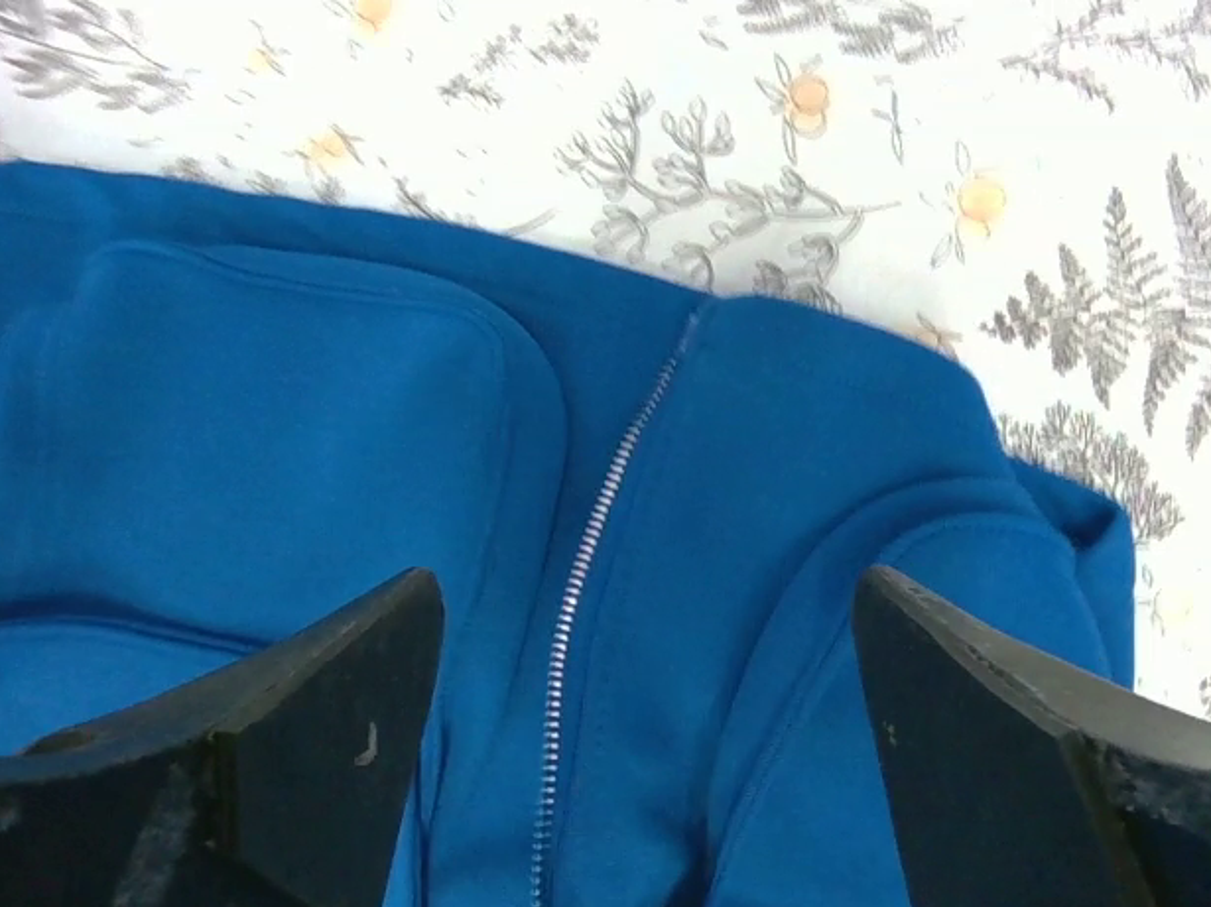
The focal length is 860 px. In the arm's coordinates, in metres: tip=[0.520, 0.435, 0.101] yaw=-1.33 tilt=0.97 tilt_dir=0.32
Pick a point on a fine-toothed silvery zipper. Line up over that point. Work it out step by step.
Fine-toothed silvery zipper: at (581, 571)
Where the gripper would land: (677, 579)
Error right in the image: about -0.025 m
Error up in the image: about 0.002 m
Image right, in the arm's axes = (cos(yaw), sin(yaw)) = (cos(-1.33), sin(-1.33)) = (0.238, -0.971)
Image up, in the arm's axes = (-sin(yaw), cos(yaw)) = (0.971, 0.238)
Move = error right * image right + error up * image up = -0.025 * (0.238, -0.971) + 0.002 * (0.971, 0.238) = (-0.004, 0.025) m
Goal = tip + move = (0.520, 0.435) + (-0.004, 0.025) = (0.516, 0.460) m
Length of the move = sqrt((-0.004)^2 + 0.025^2) = 0.025 m
Lined up to begin with (within 0.02 m)? 0.025 >= 0.02, so no
